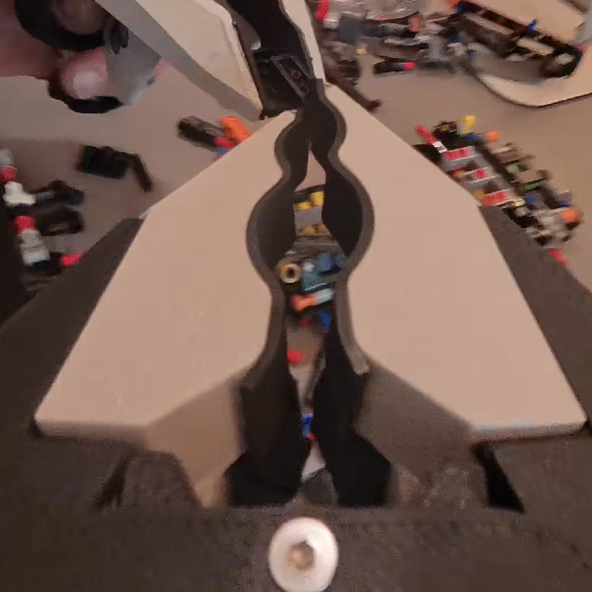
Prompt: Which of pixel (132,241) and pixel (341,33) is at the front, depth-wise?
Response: Pixel (132,241).

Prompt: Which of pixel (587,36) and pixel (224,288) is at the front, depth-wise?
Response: Pixel (224,288).

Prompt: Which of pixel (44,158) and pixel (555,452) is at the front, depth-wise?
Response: Pixel (555,452).

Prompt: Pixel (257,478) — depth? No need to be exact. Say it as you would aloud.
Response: Twenty-three centimetres.

